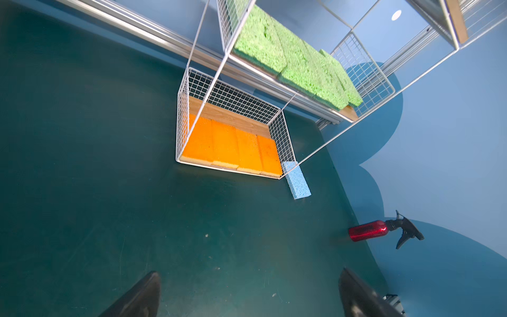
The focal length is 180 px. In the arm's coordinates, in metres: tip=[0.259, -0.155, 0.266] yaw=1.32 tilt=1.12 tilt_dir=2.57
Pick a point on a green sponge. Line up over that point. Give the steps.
Green sponge: pixel (354, 97)
Going straight down, the gripper lands at: (159, 289)
Error right in the image ≈ 0.228 m
Error up in the image ≈ 0.283 m
Image right, in the arm's axes = (cos(yaw), sin(yaw)) = (cos(1.32), sin(1.32)) = (0.248, 0.969)
Image up, in the arm's axes = (-sin(yaw), cos(yaw)) = (-0.969, 0.248)
Move = error right · image right + error up · image up = 0.228 · (0.248, 0.969) + 0.283 · (-0.969, 0.248) = (-0.218, 0.291) m
New position = tip + move = (0.259, -0.155) + (-0.218, 0.291) = (0.041, 0.136) m
Distance to move = √((-0.218)² + 0.291²) = 0.364 m
Lined up before the move (within 0.02 m)? 0.364 ≥ 0.02, so no
